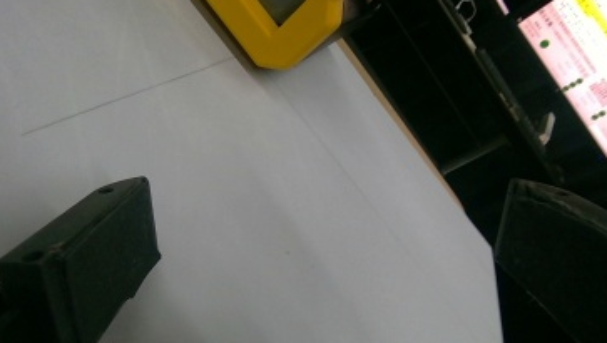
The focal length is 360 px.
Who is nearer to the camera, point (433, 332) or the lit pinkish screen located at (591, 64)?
Point (433, 332)
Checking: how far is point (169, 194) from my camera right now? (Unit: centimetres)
12.2 centimetres
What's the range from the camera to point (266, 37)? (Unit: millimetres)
178 millimetres
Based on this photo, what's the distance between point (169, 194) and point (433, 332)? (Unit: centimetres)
17.2 centimetres
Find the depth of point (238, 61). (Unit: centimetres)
19.5 centimetres
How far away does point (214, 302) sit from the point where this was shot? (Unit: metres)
0.114 metres
